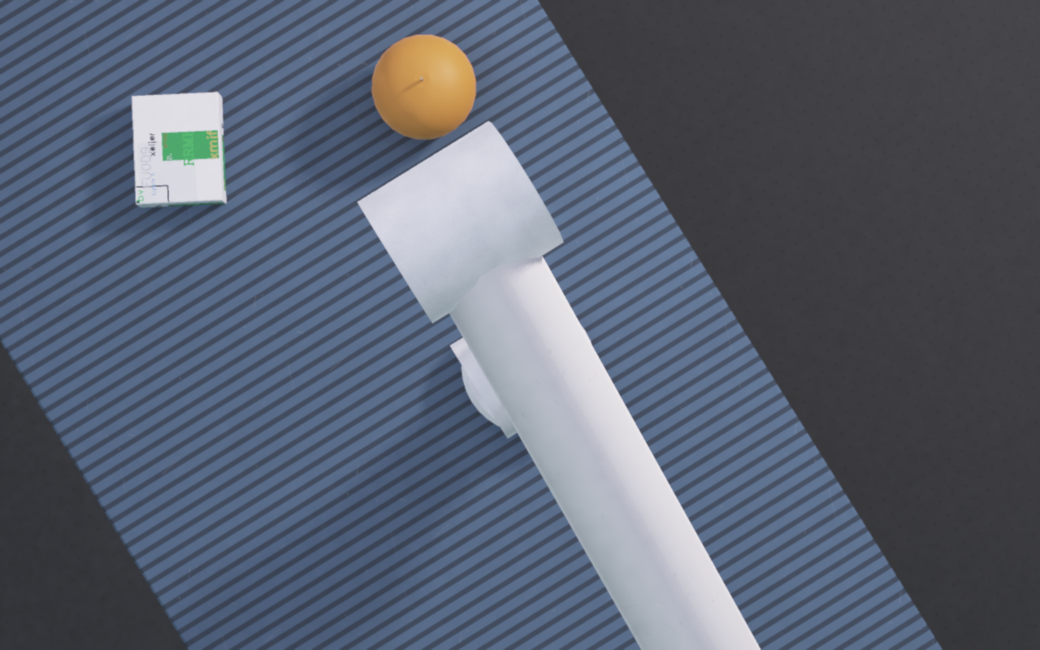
Question: The spot at column 362, row 630 is further than the spot at column 469, row 246 by how much in metres? Return JSON.
Answer: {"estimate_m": 0.60}

Question: If you measured straight from the spot at column 735, row 644 to the box at pixel column 179, row 149 with a ruler, what would you get in metres? Return JSON.
Answer: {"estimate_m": 0.72}

Question: Find the distance between the spot at column 431, row 571 and the camera. Use metres. Return JSON.
Answer: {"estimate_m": 1.94}

Question: Between the spot at column 973, row 103 and the spot at column 362, row 630, how far is it in metres? Return JSON.
Answer: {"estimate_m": 1.04}

Question: What's the camera's distance to the spot at column 973, row 103 in metres? Return JSON.
Answer: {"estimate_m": 2.62}

Question: Which one is more distant from the lens: the spot at column 735, row 644 or the box at pixel column 179, row 149? Return JSON.
Answer: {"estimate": "box at pixel column 179, row 149"}

